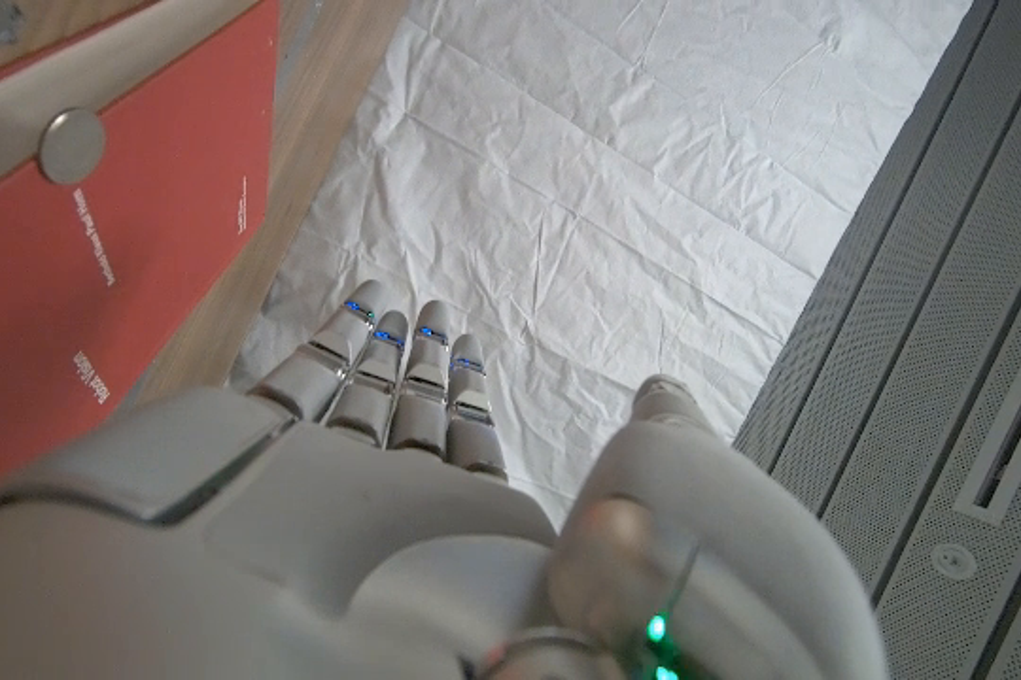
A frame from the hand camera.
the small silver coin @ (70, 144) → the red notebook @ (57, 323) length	0.072 m
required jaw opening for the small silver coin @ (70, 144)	0.024 m
